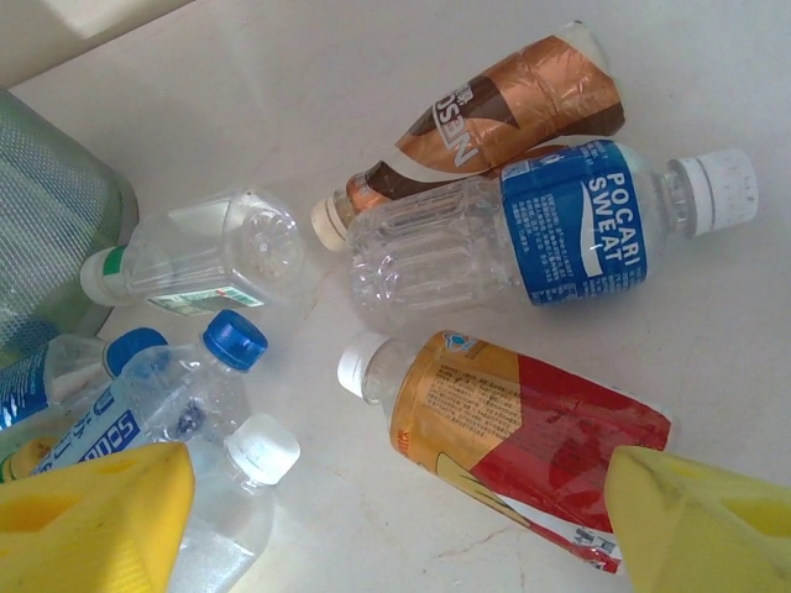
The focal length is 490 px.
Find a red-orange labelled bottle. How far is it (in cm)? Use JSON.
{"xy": [518, 445], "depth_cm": 16.1}
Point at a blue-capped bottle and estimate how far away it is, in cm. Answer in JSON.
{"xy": [187, 384], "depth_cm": 24.9}
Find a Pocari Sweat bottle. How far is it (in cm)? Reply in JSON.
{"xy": [545, 227], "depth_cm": 18.3}
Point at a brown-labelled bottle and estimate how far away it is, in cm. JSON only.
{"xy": [518, 105], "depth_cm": 21.2}
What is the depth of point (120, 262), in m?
0.305
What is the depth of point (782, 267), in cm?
20.1
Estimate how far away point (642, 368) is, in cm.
20.8
